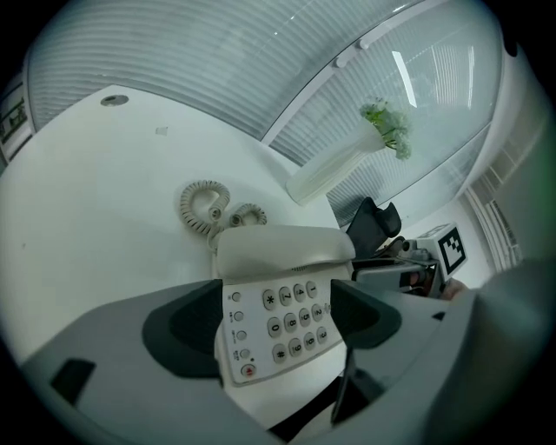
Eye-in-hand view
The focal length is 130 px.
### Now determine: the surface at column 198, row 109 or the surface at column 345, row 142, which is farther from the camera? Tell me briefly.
I think the surface at column 198, row 109.

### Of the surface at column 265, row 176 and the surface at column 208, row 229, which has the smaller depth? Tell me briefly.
The surface at column 208, row 229 is the nearer one.

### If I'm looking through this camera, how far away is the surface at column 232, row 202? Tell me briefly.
The camera is 20.3cm from the surface at column 232, row 202.

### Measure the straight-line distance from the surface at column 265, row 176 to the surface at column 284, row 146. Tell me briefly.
~23.0cm

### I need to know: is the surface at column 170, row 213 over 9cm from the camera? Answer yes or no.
yes

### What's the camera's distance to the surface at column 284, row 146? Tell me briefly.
Depth: 44.0cm.

